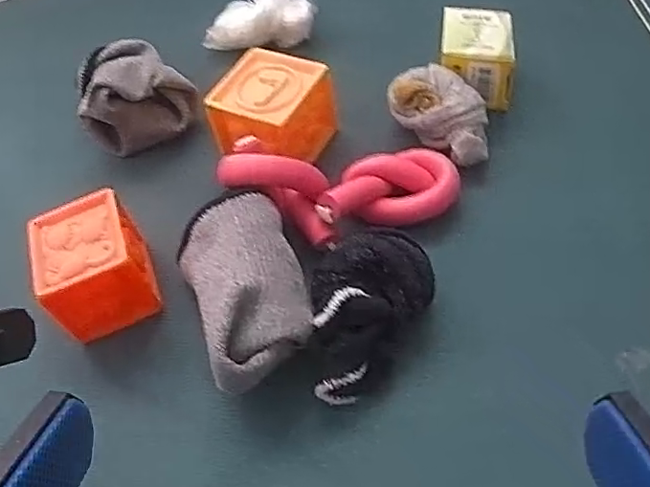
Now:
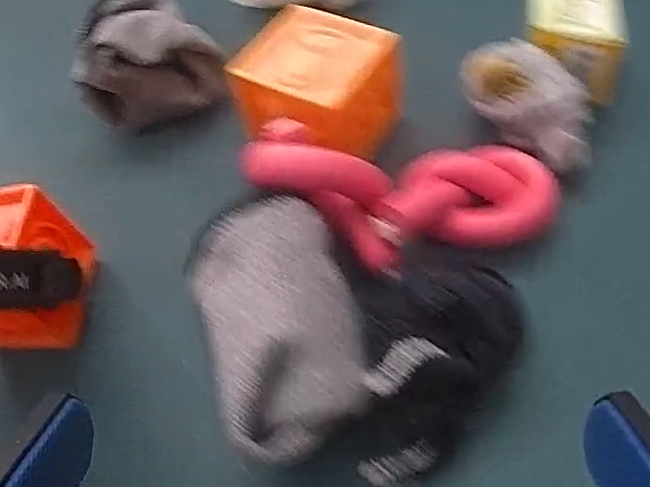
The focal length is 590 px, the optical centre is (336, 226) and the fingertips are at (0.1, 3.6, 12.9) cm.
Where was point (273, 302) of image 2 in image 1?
[243, 264]
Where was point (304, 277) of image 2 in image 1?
[265, 247]
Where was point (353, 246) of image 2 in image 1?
[300, 225]
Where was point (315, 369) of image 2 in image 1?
[275, 310]
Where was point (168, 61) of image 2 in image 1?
[153, 97]
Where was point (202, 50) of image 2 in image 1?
[179, 86]
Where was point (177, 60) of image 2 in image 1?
[160, 95]
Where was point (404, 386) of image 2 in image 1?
[334, 315]
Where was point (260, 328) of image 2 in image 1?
[234, 282]
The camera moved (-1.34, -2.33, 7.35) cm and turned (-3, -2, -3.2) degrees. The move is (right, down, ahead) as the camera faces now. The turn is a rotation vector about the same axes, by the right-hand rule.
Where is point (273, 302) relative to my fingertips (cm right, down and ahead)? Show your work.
In image 1: (243, 264)
Lens distortion: small
Corrected for the turn = (243, 264) rotated by (3, 2, 3.2) degrees = (263, 228)
Disparity in y = 228 - 302 = -74 px
Pixels from centre = 228 - 226 = 2 px
Depth = (focal length × move down - pixels from centre × move ahead) / disparity = (590 × (-2.33) - 2 × 7.35) / (-74) = (-1374.7 - 14.7) / (-74) = -1389.4 / (-74) = 18.8 cm
Right of the camera = (x - centre x) × depth / focal length = (273 - 336) × 18.8 / 590 = -2.0 cm
Down from the camera = (y - centre y) × depth / focal length = (302 - 226) × 18.8 / 590 = 2.4 cm
From the fingertips = (right, down, depth) - fingertips = (-2.0, 2.4, 18.8) - (0.1, 3.6, 12.9) = (-2.1, -1.2, 5.9) cm
Would closing now pinch that exact spot? no
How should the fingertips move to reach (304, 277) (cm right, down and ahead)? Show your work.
In image 1: (265, 247)
Lens distortion: small
Corrected for the turn = (265, 247) rotated by (3, 2, 3.2) degrees = (286, 213)
Disparity in y = 213 - 277 = -64 px
Pixels from centre = 213 - 226 = -13 px
Depth = (focal length × move down - pixels from centre × move ahead) / disparity = (590 × (-2.33) - (-13) × 7.35) / (-64) = (-1374.7 - (-95.55)) / (-64) = -1279.15 / (-64) = 20.0 cm
Right of the camera = (x - centre x) × depth / focal length = (304 - 336) × 20.0 / 590 = -1.1 cm
Down from the camera = (y - centre y) × depth / focal length = (277 - 226) × 20.0 / 590 = 1.7 cm
From the fingertips = (right, down, depth) - fingertips = (-1.1, 1.7, 20.0) - (0.1, 3.6, 12.9) = (-1.2, -1.9, 7.1) cm
Would closing now pinch that exact spot? no
